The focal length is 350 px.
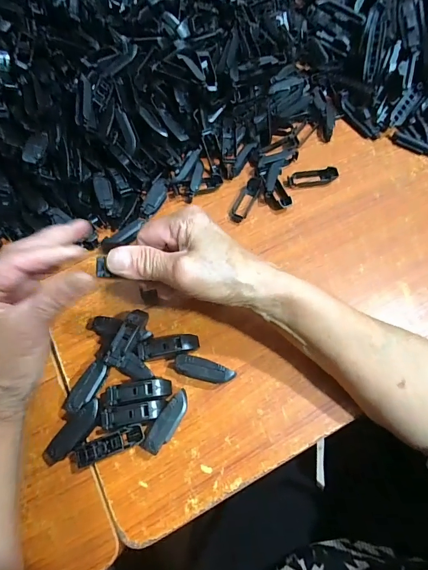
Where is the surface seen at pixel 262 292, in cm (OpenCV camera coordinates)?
(3.6, 0.6, 25.8)

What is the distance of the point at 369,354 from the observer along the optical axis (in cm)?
26.7

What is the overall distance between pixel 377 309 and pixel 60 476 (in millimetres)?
324

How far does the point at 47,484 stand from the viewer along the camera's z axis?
288 mm

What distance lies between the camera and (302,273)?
0.360 m

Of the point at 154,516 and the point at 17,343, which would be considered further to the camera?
the point at 154,516

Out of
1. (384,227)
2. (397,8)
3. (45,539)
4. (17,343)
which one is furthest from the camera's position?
(397,8)

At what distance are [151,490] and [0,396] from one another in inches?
5.45

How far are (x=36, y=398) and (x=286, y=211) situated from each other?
12.31 inches

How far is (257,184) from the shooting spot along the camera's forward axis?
0.394 meters

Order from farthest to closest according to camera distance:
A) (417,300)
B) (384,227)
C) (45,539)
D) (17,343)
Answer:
(384,227)
(417,300)
(45,539)
(17,343)

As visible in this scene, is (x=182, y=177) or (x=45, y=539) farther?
(x=182, y=177)

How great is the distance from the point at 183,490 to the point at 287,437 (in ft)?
0.315

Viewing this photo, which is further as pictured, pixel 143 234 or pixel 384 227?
pixel 384 227

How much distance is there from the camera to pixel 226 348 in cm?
32.8

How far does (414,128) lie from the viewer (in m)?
0.423

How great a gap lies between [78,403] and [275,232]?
256 millimetres

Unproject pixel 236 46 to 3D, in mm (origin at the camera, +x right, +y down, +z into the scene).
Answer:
(26, -278, 405)

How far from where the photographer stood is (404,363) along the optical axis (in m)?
0.263

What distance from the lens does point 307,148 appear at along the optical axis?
427 mm

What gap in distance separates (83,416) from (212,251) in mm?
175

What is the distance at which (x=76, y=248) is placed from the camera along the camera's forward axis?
261 mm

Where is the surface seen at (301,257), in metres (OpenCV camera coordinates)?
(0.092, -0.029, 0.367)
